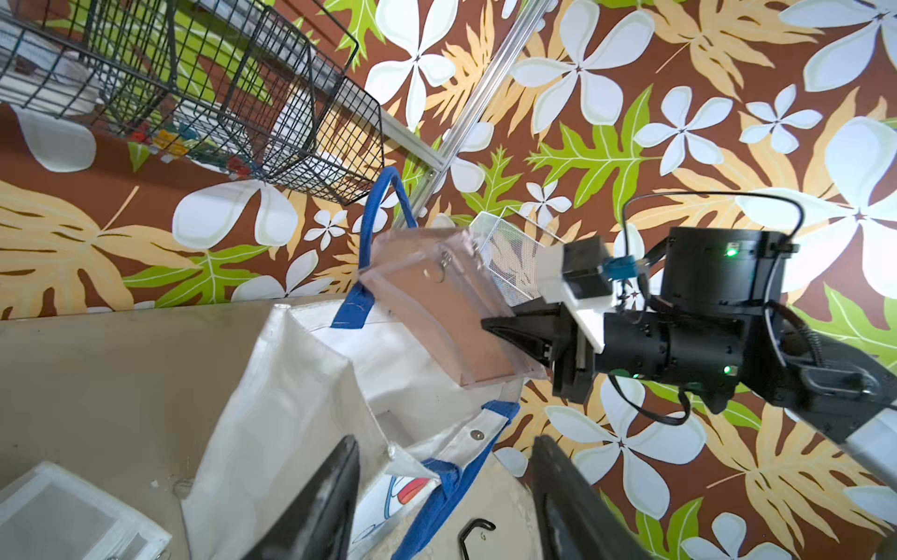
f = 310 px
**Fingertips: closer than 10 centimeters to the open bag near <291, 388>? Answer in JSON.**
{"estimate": false}

